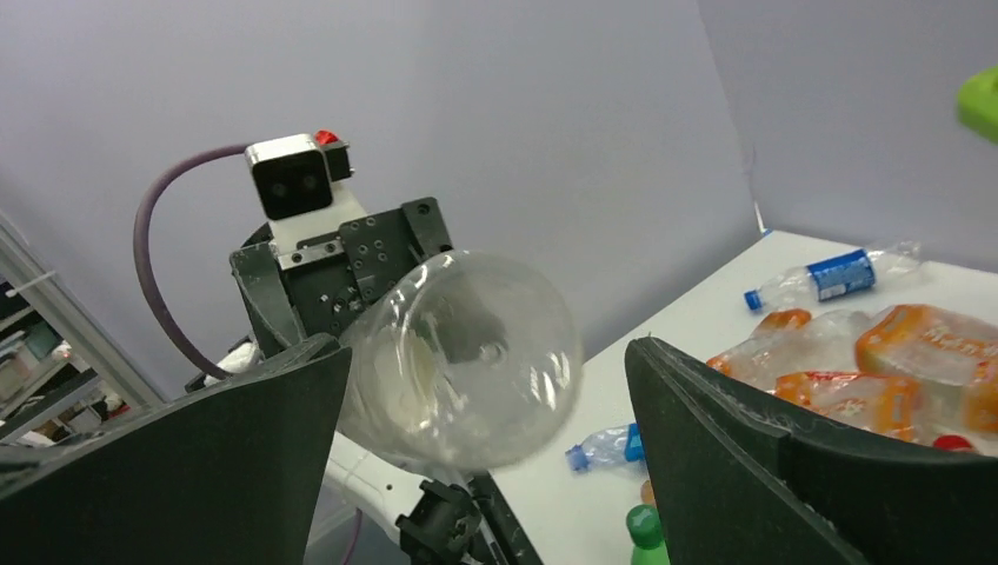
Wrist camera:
Query: How is the bottle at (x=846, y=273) positioned relative to the camera? Give its x, y, z in millimetres, where the axes are x right, y down, z forward.
Result: (504, -12, 726)
